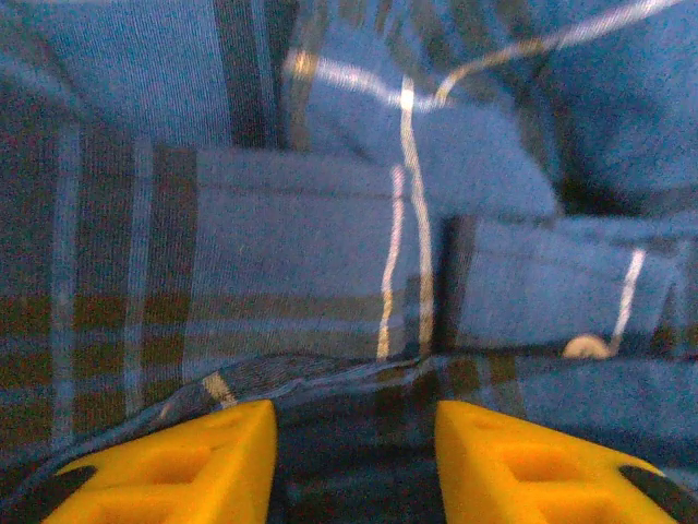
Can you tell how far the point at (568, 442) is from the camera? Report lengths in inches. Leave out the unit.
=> 2.8
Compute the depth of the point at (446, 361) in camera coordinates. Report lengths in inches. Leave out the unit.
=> 4.0
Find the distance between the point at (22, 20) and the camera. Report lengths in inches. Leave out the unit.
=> 2.7
